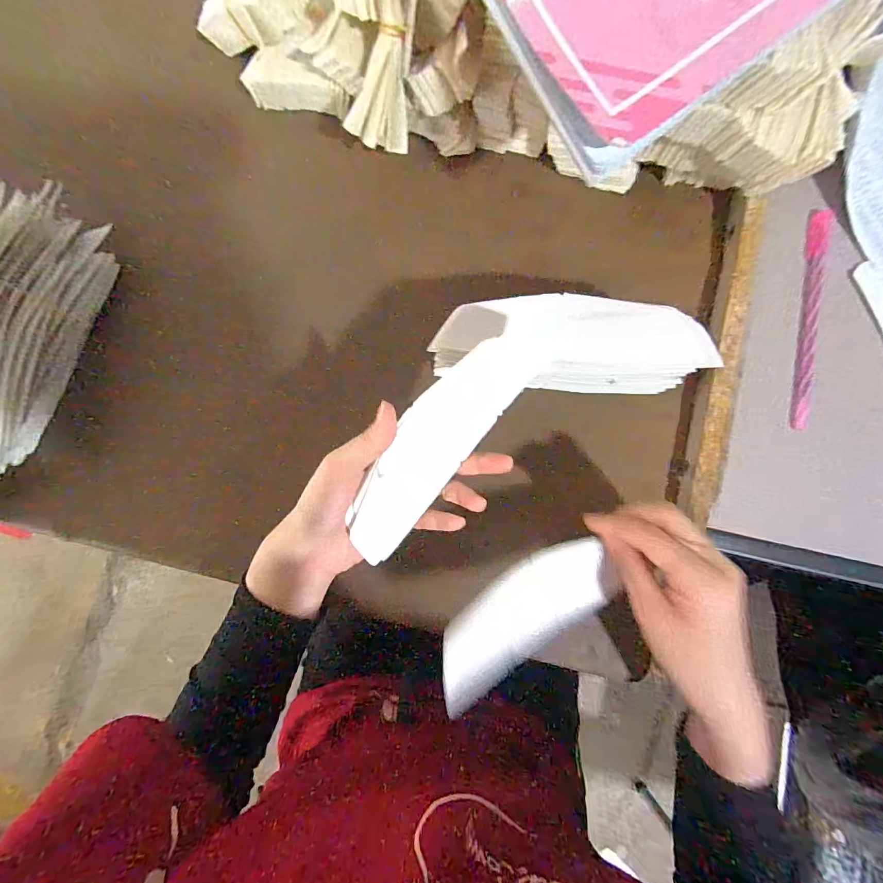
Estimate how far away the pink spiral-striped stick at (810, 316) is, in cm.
33.3
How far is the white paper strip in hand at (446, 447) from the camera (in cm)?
27.4
